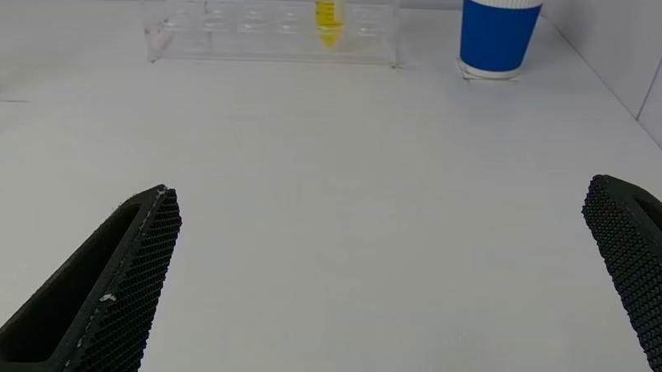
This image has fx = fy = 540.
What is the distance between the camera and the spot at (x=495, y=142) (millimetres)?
415mm
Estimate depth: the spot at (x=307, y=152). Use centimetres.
39.7cm
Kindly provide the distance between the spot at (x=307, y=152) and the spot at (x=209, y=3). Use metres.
0.329m
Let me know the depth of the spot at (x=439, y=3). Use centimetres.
67.5cm
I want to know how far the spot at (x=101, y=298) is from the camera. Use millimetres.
87mm
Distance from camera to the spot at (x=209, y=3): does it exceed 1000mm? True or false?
false
